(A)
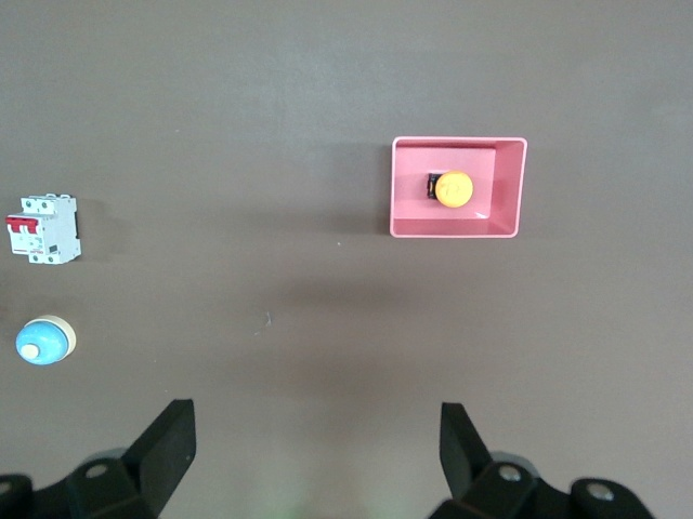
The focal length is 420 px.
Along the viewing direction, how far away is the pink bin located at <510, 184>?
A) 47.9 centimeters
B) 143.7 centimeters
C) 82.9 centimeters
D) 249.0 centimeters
A)
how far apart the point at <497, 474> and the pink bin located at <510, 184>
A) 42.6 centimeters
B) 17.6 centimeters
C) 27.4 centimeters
A)
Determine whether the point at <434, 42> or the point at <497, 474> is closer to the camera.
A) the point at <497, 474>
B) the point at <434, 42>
A)
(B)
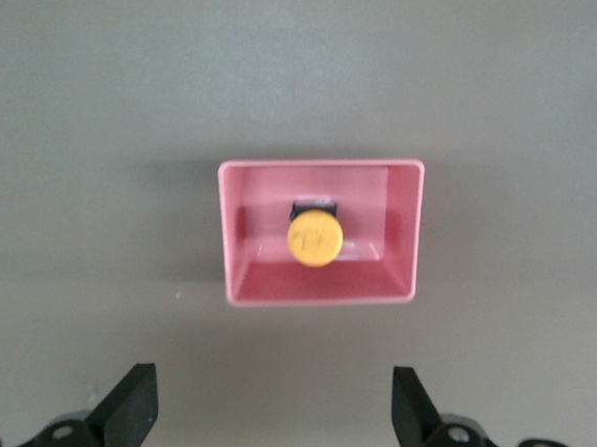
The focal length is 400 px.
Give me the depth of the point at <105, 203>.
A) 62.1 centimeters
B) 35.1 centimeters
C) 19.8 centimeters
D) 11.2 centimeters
B)
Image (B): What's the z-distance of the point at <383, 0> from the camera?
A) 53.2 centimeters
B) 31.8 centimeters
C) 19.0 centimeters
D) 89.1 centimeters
B)
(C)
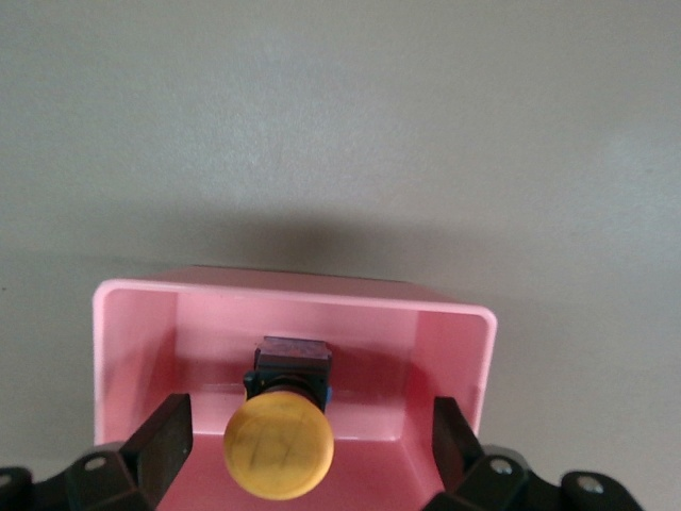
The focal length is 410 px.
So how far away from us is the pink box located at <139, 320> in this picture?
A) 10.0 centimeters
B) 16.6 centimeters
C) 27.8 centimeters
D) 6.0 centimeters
B)
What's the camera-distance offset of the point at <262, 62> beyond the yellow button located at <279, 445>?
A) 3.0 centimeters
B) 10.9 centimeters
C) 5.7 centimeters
C)
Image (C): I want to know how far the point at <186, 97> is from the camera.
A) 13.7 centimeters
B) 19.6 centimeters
B)
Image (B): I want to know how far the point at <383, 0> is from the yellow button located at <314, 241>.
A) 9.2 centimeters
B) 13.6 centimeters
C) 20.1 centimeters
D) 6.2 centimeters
C)
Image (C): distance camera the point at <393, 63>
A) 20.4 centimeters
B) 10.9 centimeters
A)
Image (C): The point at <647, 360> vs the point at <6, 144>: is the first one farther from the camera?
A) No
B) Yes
B)
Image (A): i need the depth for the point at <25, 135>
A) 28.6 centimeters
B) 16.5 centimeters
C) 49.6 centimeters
C)
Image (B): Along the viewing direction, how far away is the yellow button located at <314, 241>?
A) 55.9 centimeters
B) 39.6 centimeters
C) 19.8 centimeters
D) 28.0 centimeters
D)
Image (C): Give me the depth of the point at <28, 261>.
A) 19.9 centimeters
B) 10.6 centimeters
A)
